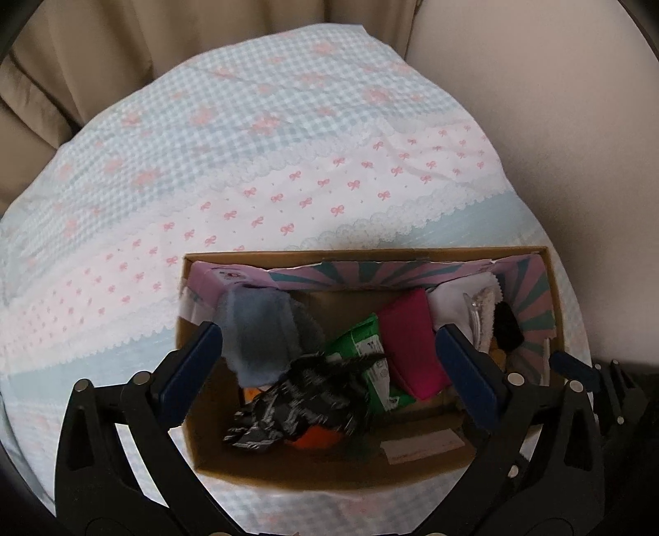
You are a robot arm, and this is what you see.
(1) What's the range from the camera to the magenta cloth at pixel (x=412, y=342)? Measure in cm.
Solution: 19.4
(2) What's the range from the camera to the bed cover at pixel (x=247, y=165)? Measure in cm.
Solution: 30.8
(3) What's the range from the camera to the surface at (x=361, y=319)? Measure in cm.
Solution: 23.6
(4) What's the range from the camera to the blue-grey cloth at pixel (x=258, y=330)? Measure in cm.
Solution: 16.7
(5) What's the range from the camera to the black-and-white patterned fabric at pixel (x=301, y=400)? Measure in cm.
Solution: 14.2
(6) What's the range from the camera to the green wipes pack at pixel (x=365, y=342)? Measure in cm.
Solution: 18.6
